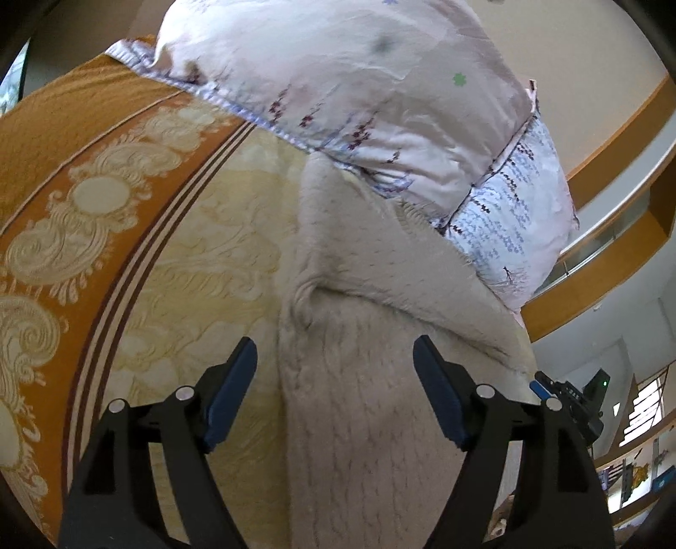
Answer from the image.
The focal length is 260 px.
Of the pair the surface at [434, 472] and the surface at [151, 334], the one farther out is the surface at [434, 472].
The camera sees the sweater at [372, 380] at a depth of 16.3 centimetres.
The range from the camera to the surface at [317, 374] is 13.9 centimetres.
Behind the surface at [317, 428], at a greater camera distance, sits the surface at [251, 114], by 14.3 centimetres.
